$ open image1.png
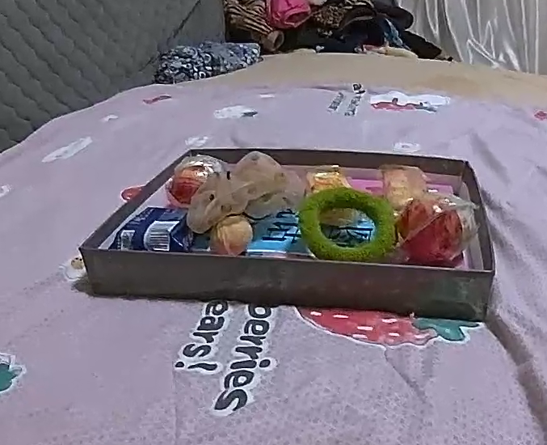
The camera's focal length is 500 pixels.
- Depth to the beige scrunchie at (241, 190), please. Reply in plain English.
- Its depth is about 39.3 centimetres.
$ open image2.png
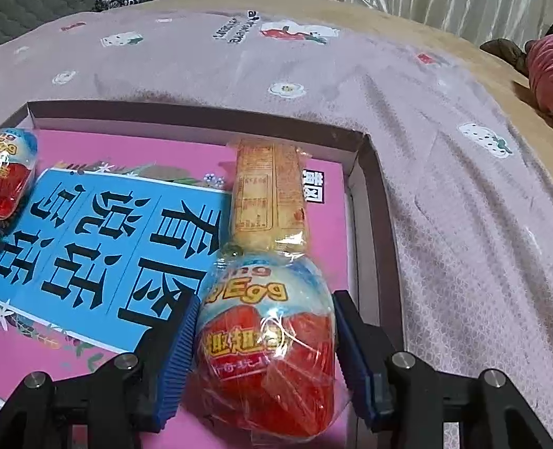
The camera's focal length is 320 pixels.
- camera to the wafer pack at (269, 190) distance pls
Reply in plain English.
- About 16.9 centimetres.
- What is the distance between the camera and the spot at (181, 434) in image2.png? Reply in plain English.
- Close to 10.5 centimetres.
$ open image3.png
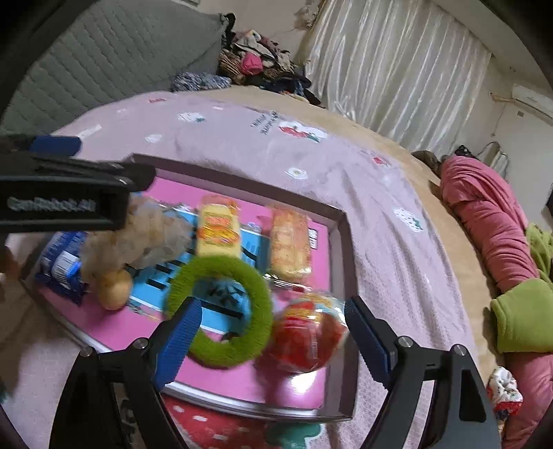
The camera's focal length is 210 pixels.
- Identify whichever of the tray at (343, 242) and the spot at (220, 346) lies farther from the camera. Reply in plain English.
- The tray at (343, 242), it's more distant.
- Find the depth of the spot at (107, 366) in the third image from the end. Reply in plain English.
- About 27.6 centimetres.
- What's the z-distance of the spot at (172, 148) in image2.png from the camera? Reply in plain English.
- That's 22.5 centimetres.
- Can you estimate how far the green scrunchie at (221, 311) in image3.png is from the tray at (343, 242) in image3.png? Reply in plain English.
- Around 14.9 centimetres.
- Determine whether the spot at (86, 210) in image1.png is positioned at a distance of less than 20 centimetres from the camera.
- no
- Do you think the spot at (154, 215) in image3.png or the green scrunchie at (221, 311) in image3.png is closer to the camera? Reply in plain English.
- The spot at (154, 215) in image3.png, it seems.
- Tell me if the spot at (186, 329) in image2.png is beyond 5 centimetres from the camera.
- yes
